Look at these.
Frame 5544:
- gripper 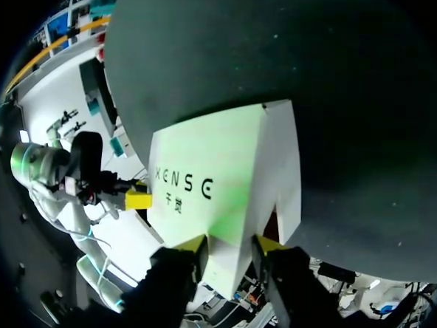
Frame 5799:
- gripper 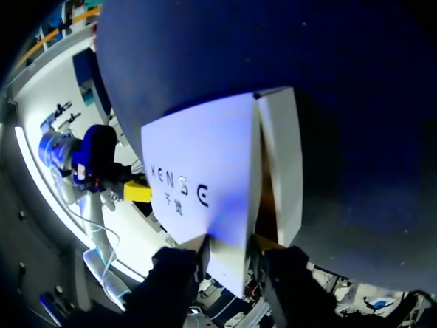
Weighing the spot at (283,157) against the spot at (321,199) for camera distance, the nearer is the spot at (283,157).
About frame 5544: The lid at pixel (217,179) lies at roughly 10.2 centimetres from the camera.
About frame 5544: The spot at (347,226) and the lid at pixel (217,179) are 14.5 centimetres apart.
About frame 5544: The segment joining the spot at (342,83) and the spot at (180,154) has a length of 14.8 centimetres.
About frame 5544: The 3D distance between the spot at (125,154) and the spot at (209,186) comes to 279.8 centimetres.
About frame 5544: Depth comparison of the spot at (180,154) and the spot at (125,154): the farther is the spot at (125,154).
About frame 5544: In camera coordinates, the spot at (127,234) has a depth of 271.0 centimetres.
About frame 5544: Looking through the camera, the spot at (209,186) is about 10.8 centimetres away.
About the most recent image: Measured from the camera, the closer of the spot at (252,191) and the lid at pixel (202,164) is the spot at (252,191).
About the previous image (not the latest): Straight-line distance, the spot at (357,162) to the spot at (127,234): 370.6 centimetres.
